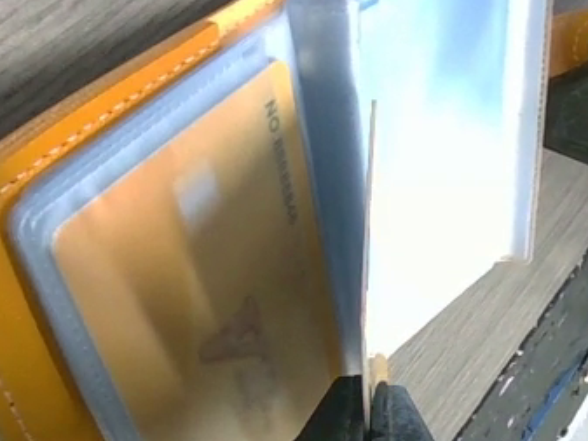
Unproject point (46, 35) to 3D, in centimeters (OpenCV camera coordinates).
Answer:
(-3.3, -2.5, 10.9)

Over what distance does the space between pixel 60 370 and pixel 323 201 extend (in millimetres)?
58

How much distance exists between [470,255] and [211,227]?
0.085 m

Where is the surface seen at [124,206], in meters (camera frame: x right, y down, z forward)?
(-0.024, -0.002, 0.110)

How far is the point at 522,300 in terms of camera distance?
10.91 inches

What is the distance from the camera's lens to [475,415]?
280mm

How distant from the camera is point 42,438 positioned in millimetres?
112

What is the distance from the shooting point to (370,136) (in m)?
0.138

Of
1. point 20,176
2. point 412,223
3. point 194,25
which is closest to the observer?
point 20,176

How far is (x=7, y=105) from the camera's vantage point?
0.353 ft

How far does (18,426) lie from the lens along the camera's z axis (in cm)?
10.9

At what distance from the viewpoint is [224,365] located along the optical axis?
135mm

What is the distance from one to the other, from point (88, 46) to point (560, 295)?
249 millimetres

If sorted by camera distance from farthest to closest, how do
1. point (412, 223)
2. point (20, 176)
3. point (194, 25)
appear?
point (412, 223), point (194, 25), point (20, 176)

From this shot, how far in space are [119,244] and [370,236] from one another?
5.0 centimetres

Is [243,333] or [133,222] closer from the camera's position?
[133,222]

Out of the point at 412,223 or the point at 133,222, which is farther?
the point at 412,223

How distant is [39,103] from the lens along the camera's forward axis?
4.37 inches

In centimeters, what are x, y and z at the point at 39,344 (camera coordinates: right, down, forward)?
(-3.5, 1.8, 10.8)

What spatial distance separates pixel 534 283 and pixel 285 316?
0.167 meters

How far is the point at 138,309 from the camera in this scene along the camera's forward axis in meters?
0.117

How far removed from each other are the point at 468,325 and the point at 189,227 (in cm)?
15.0
